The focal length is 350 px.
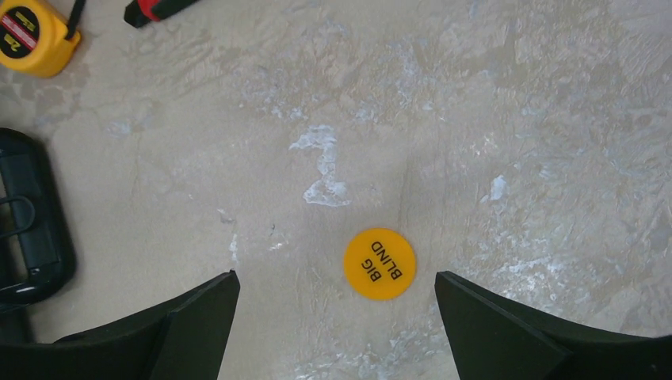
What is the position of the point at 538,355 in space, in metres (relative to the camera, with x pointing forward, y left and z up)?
(0.072, -0.042, -0.034)

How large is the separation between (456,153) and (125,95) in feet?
0.830

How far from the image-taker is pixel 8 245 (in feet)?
0.878

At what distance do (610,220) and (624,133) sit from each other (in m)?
0.054

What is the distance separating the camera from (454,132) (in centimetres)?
22.6

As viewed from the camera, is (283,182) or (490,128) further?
(283,182)

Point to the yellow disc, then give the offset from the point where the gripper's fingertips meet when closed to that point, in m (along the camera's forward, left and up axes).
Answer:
(379, 264), offset (0.087, -0.027, -0.011)

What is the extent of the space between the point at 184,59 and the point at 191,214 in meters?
0.117

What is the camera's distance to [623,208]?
0.209 m

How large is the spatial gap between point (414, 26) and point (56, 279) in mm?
322

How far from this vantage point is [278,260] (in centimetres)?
24.7

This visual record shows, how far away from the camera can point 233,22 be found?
25.1 cm

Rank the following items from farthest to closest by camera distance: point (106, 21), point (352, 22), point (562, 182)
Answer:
1. point (106, 21)
2. point (352, 22)
3. point (562, 182)

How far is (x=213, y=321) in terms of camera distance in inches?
4.57

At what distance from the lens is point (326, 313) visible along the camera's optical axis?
242 mm

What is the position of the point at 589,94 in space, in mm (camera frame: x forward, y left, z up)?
(212, -154, 62)

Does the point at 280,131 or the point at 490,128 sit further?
the point at 280,131

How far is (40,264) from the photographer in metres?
0.257
